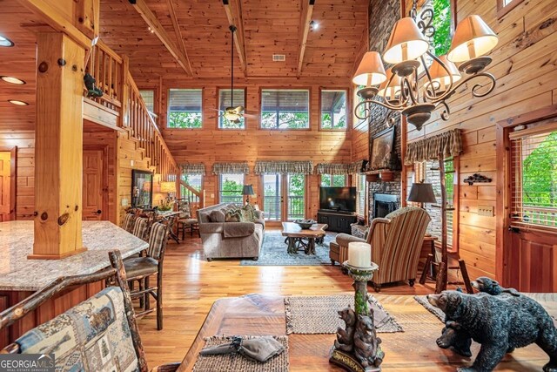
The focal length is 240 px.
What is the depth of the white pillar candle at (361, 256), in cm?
83.4
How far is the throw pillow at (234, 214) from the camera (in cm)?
482.8
